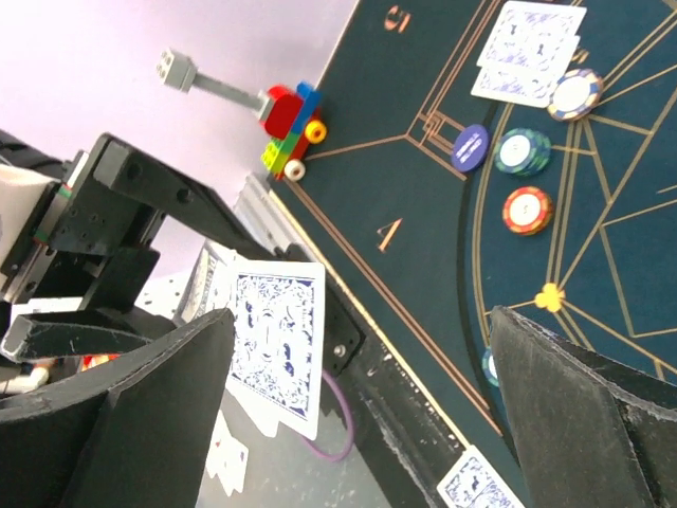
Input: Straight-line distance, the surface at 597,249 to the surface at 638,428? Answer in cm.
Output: About 32.7 cm, straight-line.
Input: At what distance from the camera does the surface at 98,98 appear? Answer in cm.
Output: Somewhere near 62.1 cm.
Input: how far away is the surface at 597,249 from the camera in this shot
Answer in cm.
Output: Around 35.0 cm.
